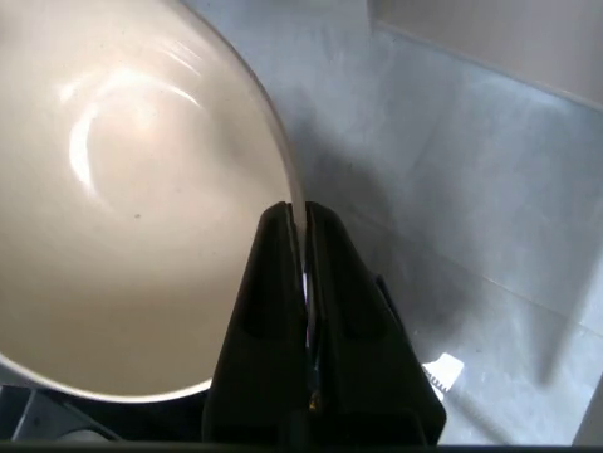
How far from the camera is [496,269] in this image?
632mm

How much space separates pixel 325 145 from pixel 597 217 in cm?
39.2

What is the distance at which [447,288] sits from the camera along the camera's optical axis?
0.646 meters

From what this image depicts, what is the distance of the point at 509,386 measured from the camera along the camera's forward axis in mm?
641

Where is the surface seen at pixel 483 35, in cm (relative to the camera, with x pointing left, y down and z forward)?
(-24.0, -25.4, 56.4)

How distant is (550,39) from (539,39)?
12mm

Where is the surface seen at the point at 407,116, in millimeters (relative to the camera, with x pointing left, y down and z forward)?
(-157, -165, 628)

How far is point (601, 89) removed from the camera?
0.509 m

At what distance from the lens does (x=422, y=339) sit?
658mm

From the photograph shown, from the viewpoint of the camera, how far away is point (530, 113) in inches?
23.51

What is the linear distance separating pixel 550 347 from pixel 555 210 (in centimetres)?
20.0

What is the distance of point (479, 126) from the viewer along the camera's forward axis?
24.10 inches

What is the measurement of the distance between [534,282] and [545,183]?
14.4 centimetres

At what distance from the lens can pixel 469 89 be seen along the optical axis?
0.606 meters

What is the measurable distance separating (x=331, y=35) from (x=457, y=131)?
9.35 inches

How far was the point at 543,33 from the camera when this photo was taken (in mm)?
523

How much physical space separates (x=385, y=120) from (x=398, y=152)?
0.054 m

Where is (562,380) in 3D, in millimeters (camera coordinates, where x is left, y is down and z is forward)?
(-376, 224, 626)
